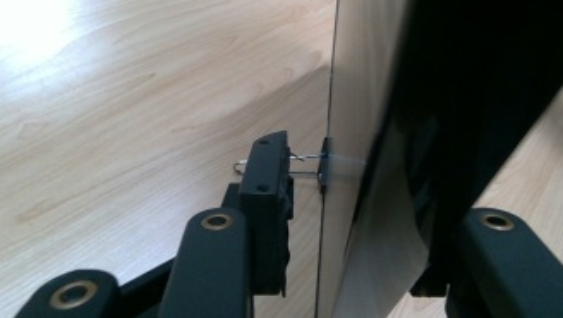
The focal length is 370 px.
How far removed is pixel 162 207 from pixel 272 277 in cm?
19.5

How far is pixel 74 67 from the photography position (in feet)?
1.007

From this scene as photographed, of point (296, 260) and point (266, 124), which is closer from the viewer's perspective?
point (296, 260)

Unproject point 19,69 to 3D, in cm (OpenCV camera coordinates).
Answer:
(-20.2, -6.9, 29.3)

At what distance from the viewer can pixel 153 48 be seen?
34.2 centimetres

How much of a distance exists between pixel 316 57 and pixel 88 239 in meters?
0.275

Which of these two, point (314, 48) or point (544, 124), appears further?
point (544, 124)

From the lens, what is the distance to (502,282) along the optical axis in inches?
2.31

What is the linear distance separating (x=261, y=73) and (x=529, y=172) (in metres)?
0.305

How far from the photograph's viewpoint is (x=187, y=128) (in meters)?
0.305

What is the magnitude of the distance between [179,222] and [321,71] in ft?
0.708

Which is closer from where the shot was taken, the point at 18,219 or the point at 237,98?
the point at 18,219

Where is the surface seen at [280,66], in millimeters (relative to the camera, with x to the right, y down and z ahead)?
(0, -93, 373)

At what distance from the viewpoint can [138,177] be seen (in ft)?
0.888

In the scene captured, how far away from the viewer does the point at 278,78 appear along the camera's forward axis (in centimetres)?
36.4

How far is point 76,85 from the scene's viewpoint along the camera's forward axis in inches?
11.77

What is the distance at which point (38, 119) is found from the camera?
0.275 metres
